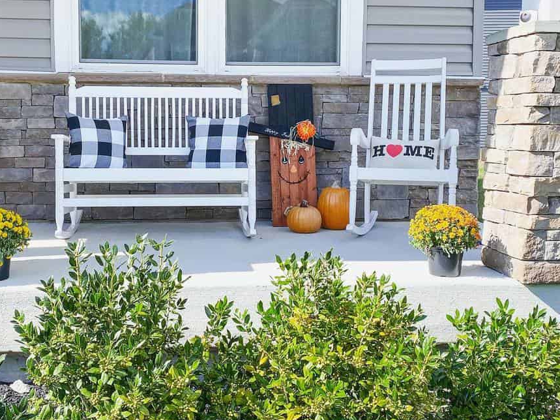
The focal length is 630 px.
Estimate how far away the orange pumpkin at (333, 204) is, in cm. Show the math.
Opposite edges: (334, 183), (334, 230)
Actual span ~ 27.6 cm
Span in the image = 230 - 183 = 47 px
Depth = focal length * actual span / span in the image = 630 * 27.6 / 47 = 370.0 cm
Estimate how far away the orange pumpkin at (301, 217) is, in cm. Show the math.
Opposite edges: (285, 217), (321, 217)
Actual span ~ 20.5 cm
Span in the image = 321 - 285 = 36 px
Depth = focal length * actual span / span in the image = 630 * 20.5 / 36 = 358.8 cm
